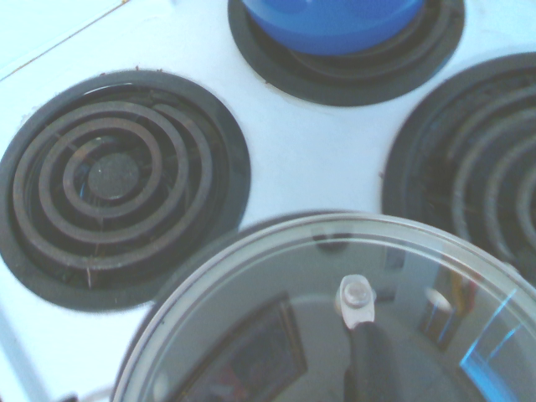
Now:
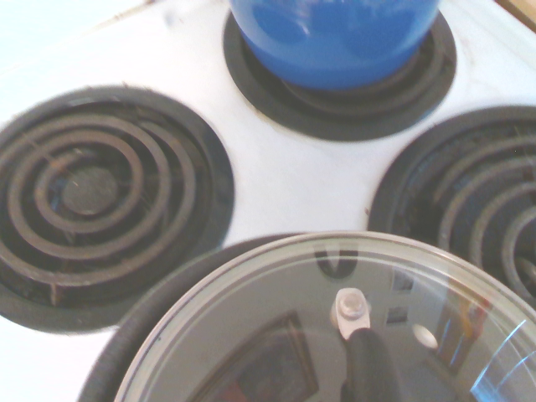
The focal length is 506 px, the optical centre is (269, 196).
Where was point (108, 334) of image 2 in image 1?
[143, 311]
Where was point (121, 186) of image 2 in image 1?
[141, 169]
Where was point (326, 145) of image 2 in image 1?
[337, 111]
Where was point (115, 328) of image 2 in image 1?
[150, 304]
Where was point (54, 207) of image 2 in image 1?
[81, 194]
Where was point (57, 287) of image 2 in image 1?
[91, 271]
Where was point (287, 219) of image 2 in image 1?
[303, 188]
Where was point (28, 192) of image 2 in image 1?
[56, 182]
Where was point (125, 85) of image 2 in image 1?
[137, 68]
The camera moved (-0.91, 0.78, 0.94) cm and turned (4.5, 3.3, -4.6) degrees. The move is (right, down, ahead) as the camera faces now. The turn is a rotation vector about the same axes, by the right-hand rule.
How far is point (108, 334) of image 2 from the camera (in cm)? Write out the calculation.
Match in image 1: (143, 311)
Lens distortion: small
With the camera's turn undone = (143, 311) rotated by (-4.5, -3.3, 4.6) degrees = (98, 344)
Shift in x = 98 − 108 = -10 px
Pixels from centre = 98 − 269 = -171 px
Depth = (focal length × move right − pixels from centre × move ahead) / shift = (506 × (-0.91) − (-171) × 0.94) / (-10) = (-460.46 − (-160.74)) / (-10) = -299.72 / (-10) = 30.0 cm
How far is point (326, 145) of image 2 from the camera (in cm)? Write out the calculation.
Match in image 1: (337, 111)
Lens distortion: small
With the camera's turn undone = (337, 111) rotated by (-4.5, -3.3, 4.6) degrees = (312, 156)
Shift in x = 312 − 326 = -14 px
Pixels from centre = 312 − 269 = 43 px
Depth = (focal length × move right − pixels from centre × move ahead) / shift = (506 × (-0.91) − 43 × 0.94) / (-14) = (-460.46 − 40.42) / (-14) = -500.88 / (-14) = 35.8 cm
